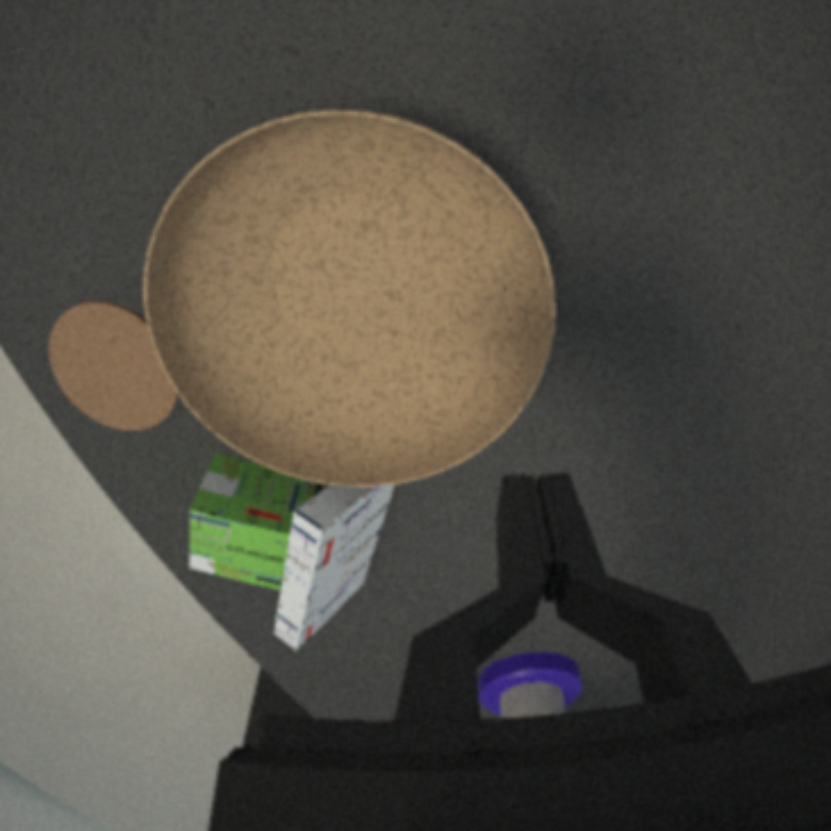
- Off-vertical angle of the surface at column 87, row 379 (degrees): 90°
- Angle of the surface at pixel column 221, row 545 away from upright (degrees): 90°
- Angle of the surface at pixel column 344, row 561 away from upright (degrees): 30°
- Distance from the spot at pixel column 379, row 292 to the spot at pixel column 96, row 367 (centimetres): 17.5 cm
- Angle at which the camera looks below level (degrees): 54°
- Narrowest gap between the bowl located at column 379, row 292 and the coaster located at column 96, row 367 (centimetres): 4.2 cm
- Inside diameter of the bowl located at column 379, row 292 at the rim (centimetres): 17.3 cm
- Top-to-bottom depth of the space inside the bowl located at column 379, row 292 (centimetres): 5.3 cm
